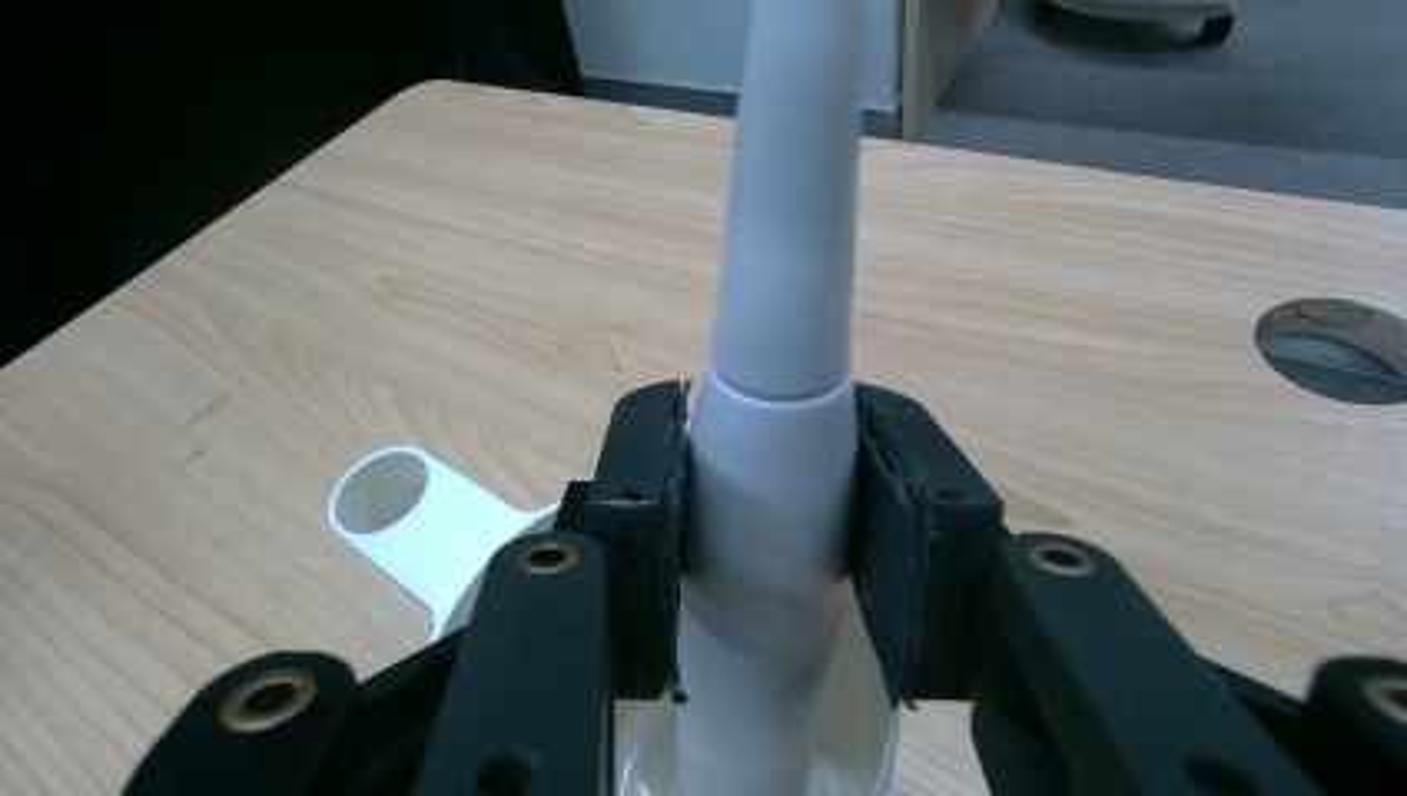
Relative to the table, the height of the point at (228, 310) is 0.000 m.
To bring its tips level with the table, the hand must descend 0.116 m.
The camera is 0.205 m above the table.
